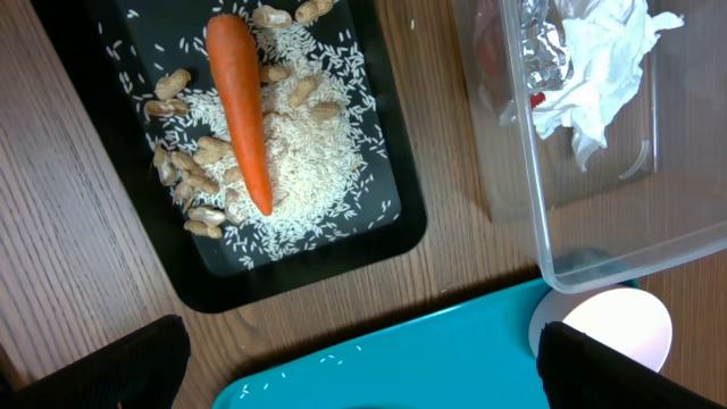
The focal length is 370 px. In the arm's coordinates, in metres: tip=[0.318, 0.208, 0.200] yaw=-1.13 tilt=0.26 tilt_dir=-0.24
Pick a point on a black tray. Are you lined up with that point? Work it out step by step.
Black tray: pixel (216, 285)
Where the gripper would land: (321, 184)
Offset right in the image ≈ -0.085 m
Offset up in the image ≈ -0.079 m
Image right, in the arm's axes = (cos(yaw), sin(yaw)) = (cos(-1.13), sin(-1.13)) = (0.427, -0.904)
Image up, in the arm's axes = (-sin(yaw), cos(yaw)) = (0.904, 0.427)
Move = offset right × image right + offset up × image up = -0.085 × (0.427, -0.904) + (-0.079) × (0.904, 0.427) = (-0.108, 0.043) m
New position = tip + move = (0.318, 0.208) + (-0.108, 0.043) = (0.210, 0.251) m
Length of the move = √((-0.108)² + 0.043²) = 0.116 m
Lined up (within 0.02 m)? 0.116 ≥ 0.02, so no
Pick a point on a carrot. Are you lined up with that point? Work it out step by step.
Carrot: pixel (231, 43)
Where the gripper would land: (321, 184)
Offset right in the image ≈ -0.056 m
Offset up in the image ≈ 0.095 m
Image right, in the arm's axes = (cos(yaw), sin(yaw)) = (cos(-1.13), sin(-1.13)) = (0.427, -0.904)
Image up, in the arm's axes = (-sin(yaw), cos(yaw)) = (0.904, 0.427)
Move = offset right × image right + offset up × image up = -0.056 × (0.427, -0.904) + 0.095 × (0.904, 0.427) = (0.062, 0.091) m
New position = tip + move = (0.318, 0.208) + (0.062, 0.091) = (0.380, 0.299) m
Length of the move = √(0.062² + 0.091²) = 0.110 m
Lined up (within 0.02 m)? 0.110 ≥ 0.02, so no
